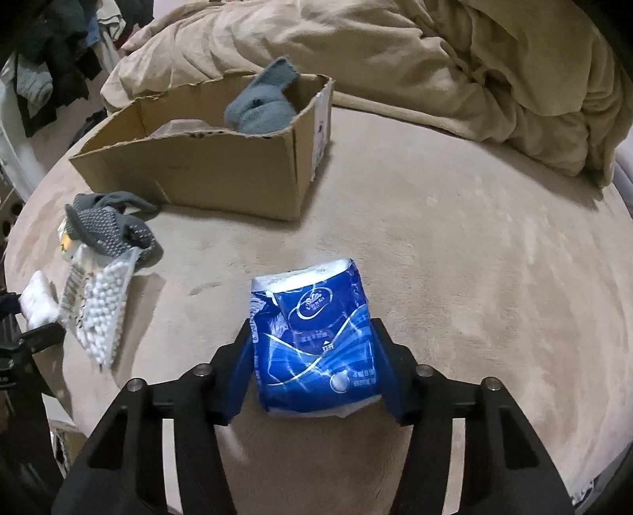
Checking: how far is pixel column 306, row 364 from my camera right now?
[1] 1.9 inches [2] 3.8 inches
2
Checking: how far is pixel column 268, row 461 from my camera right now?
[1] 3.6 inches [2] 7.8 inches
1
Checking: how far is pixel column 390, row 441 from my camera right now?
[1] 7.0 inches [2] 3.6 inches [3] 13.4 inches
2
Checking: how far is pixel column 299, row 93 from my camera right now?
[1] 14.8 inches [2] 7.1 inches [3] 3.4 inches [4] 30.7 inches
2
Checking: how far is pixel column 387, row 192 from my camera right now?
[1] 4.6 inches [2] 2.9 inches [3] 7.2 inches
3
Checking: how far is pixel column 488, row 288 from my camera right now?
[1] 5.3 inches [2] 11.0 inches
1
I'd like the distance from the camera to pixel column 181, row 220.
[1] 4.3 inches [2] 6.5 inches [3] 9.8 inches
2
